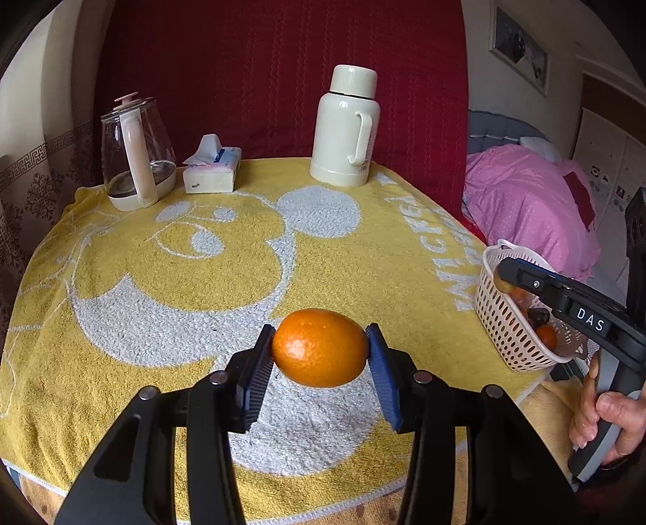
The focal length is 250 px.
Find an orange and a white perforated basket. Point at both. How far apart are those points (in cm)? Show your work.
Orange: pixel (319, 347), depth ≈ 9.8 cm
White perforated basket: pixel (521, 349), depth ≈ 17.1 cm
Difference across the image ≈ 19.9 cm
Depth difference = 17.1 − 9.8 = 7.3 cm
Total distance = √(difference across the image² + depth difference²) = √(19.9² + 7.3²) = 21.2 cm
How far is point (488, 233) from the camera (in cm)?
108.6
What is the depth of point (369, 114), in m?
0.371
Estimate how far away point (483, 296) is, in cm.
23.1
